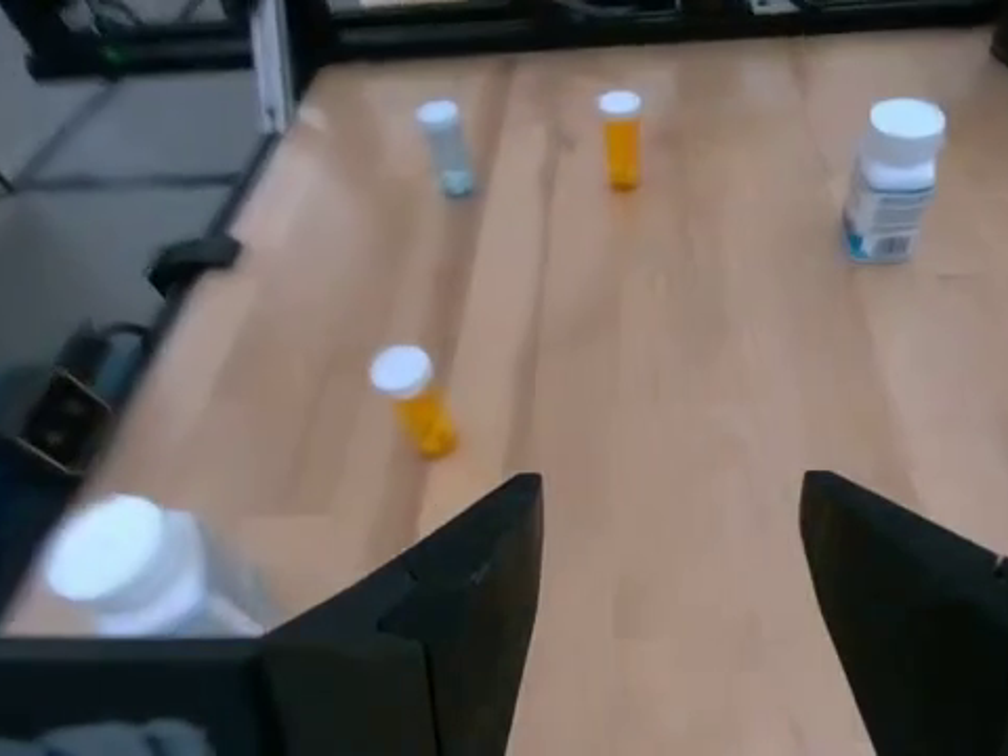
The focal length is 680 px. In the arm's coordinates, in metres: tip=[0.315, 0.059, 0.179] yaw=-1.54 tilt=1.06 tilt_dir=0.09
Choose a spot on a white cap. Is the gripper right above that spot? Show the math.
White cap: pixel (400, 368)
Going straight down, the gripper lands at: (682, 752)
Error right in the picture: about -0.115 m
Error up in the picture: about 0.143 m
Picture right, in the arm's axes = (cos(yaw), sin(yaw)) = (cos(-1.54), sin(-1.54)) = (0.031, -1.000)
Picture up, in the arm's axes = (-sin(yaw), cos(yaw)) = (1.000, 0.031)
Move = error right * picture right + error up * picture up = -0.115 * (0.031, -1.000) + 0.143 * (1.000, 0.031) = (0.139, 0.119) m
Goal = tip + move = (0.315, 0.059) + (0.139, 0.119) = (0.454, 0.178) m
Length of the move = sqrt(0.139^2 + 0.119^2) = 0.183 m
Lined up (within 0.02 m)? 0.183 >= 0.02, so no
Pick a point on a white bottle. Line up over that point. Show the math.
White bottle: pixel (889, 198)
Going straight down, the gripper lands at: (682, 752)
Error right in the picture: about 0.131 m
Error up in the picture: about 0.259 m
Picture right, in the arm's axes = (cos(yaw), sin(yaw)) = (cos(-1.54), sin(-1.54)) = (0.031, -1.000)
Picture up, in the arm's axes = (-sin(yaw), cos(yaw)) = (1.000, 0.031)
Move = error right * picture right + error up * picture up = 0.131 * (0.031, -1.000) + 0.259 * (1.000, 0.031) = (0.263, -0.123) m
Goal = tip + move = (0.315, 0.059) + (0.263, -0.123) = (0.578, -0.064) m
Length of the move = sqrt(0.263^2 + (-0.123)^2) = 0.290 m
Lined up already (within 0.02 m)? 0.290 >= 0.02, so no
